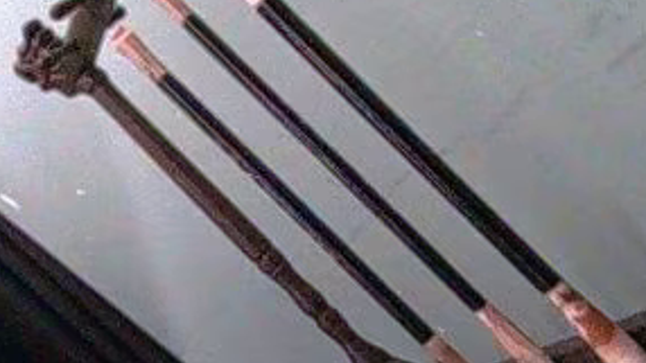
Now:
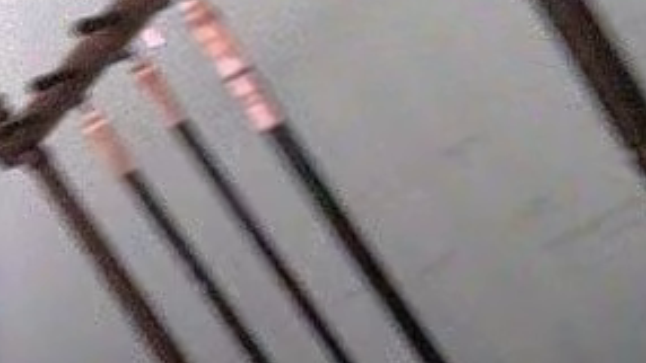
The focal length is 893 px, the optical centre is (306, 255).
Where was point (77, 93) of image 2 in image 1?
[105, 11]
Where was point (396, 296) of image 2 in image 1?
[421, 149]
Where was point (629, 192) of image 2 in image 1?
out of view
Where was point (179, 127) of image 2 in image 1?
[189, 21]
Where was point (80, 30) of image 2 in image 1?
out of view
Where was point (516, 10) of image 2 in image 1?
out of view
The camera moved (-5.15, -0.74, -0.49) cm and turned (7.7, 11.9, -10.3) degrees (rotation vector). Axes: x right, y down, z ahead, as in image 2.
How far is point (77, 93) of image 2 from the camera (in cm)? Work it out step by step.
In image 1: (105, 11)
Lens distortion: small
With the camera's turn undone = (105, 11) rotated by (-7.7, -11.9, 10.3) degrees = (-53, 74)
Parallax in x = -53 - 77 = -130 px
Pixels from centre = -53 - 306 = -359 px
Depth = (focal length × move right - pixels from centre × move ahead) / parallax = (893 × (-5.15) - (-359) × (-0.49)) / (-130) = (-4598.95 - 175.91) / (-130) = -4774.86 / (-130) = 36.7 cm
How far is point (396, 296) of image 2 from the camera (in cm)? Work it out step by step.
In image 1: (421, 149)
Lens distortion: small
With the camera's turn undone = (421, 149) rotated by (-7.7, -11.9, 10.3) degrees = (241, 275)
Parallax in x = 241 - 396 = -155 px
Pixels from centre = 241 - 306 = -65 px
Depth = (focal length × move right - pixels from centre × move ahead) / parallax = (893 × (-5.15) - (-65) × (-0.49)) / (-155) = (-4598.95 - 31.85) / (-155) = -4630.8 / (-155) = 29.9 cm
